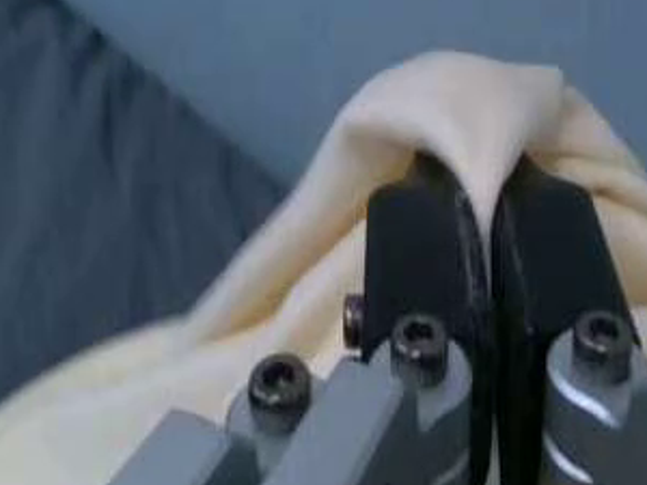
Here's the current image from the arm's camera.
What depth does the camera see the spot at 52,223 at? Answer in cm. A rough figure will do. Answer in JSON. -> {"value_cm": 49}
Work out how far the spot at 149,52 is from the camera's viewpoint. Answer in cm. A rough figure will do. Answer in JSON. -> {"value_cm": 62}
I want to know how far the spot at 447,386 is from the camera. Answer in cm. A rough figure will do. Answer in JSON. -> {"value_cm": 9}
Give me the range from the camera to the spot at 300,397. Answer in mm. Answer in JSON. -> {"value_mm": 87}
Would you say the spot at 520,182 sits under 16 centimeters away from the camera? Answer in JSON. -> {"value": true}
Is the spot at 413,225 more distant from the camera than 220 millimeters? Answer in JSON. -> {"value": false}
